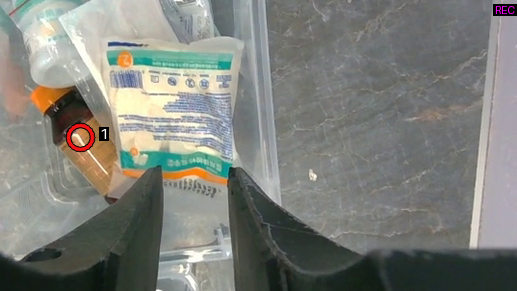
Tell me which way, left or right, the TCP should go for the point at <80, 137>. To grasp the point at <80, 137>, the jaws have to slide left.
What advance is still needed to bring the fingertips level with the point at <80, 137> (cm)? Projected onto the approach axis, the distance from the fingertips to the point at <80, 137> comes to 9.5 centimetres.
